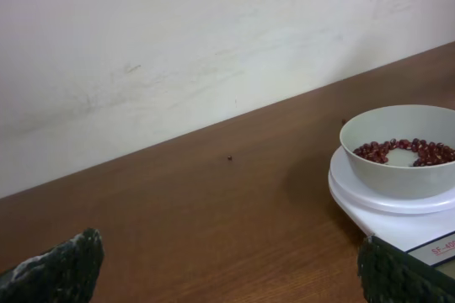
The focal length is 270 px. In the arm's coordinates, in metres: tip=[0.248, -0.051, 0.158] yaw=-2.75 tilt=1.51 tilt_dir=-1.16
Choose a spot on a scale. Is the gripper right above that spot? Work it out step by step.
Scale: at (446, 227)
Where the gripper would land: below the picture
Offset right in the picture ~ 0.149 m
Offset up in the picture ~ 0.107 m
Picture right, in the arm's axes = (cos(yaw), sin(yaw)) = (cos(-2.75), sin(-2.75)) = (-0.924, -0.382)
Picture up, in the arm's axes = (-sin(yaw), cos(yaw)) = (0.382, -0.924)
Move = offset right * picture right + offset up * picture up = 0.149 * (-0.924, -0.382) + 0.107 * (0.382, -0.924) = (-0.097, -0.156) m
Target = tip + move = (0.248, -0.051) + (-0.097, -0.156) = (0.151, -0.207) m
Distance to move = sqrt((-0.097)**2 + (-0.156)**2) = 0.184 m
Lined up (within 0.02 m)? 0.184 >= 0.02, so no
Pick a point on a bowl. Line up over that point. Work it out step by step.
Bowl: at (430, 123)
Where the gripper would land: below the picture
Offset right in the picture ~ 0.191 m
Offset up in the picture ~ 0.206 m
Picture right, in the arm's axes = (cos(yaw), sin(yaw)) = (cos(-2.75), sin(-2.75)) = (-0.924, -0.382)
Picture up, in the arm's axes = (-sin(yaw), cos(yaw)) = (0.382, -0.924)
Move = offset right * picture right + offset up * picture up = 0.191 * (-0.924, -0.382) + 0.206 * (0.382, -0.924) = (-0.098, -0.263) m
Target = tip + move = (0.248, -0.051) + (-0.098, -0.263) = (0.150, -0.314) m
Distance to move = sqrt((-0.098)**2 + (-0.263)**2) = 0.281 m
Lined up already (within 0.02 m)? 0.281 >= 0.02, so no
